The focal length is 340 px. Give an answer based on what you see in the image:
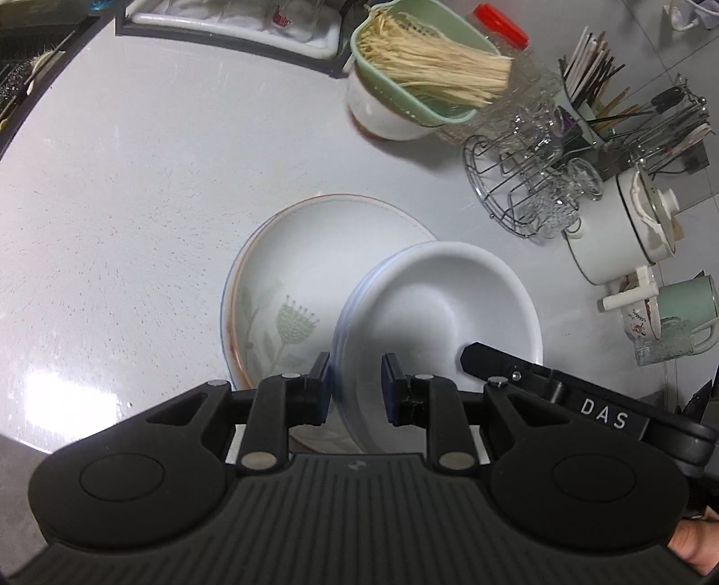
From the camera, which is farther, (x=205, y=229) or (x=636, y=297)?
(x=636, y=297)

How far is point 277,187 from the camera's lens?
27.5cm

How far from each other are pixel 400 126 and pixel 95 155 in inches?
10.93

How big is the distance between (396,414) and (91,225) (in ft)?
0.80

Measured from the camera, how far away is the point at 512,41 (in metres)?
0.33

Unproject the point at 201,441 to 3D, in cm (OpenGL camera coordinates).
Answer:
(-3.5, -3.5, -6.3)

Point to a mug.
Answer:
(683,306)

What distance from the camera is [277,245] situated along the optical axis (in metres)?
0.22

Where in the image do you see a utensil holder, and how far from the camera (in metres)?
(586,122), 0.417 metres

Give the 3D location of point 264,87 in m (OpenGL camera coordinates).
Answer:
(-0.099, 0.204, -0.302)

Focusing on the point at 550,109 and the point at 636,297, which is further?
the point at 636,297

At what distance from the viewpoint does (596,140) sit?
0.45 meters

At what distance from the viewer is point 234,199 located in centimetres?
25.3

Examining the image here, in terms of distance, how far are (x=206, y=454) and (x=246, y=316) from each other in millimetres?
144

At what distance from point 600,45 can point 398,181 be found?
1.234 ft

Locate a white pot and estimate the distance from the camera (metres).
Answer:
[629, 225], 0.389 metres

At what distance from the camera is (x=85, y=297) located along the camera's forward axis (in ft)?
0.58

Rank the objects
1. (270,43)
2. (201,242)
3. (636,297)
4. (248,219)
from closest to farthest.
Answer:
(201,242), (248,219), (270,43), (636,297)

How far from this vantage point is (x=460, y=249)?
0.16 metres

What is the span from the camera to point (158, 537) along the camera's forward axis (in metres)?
0.03
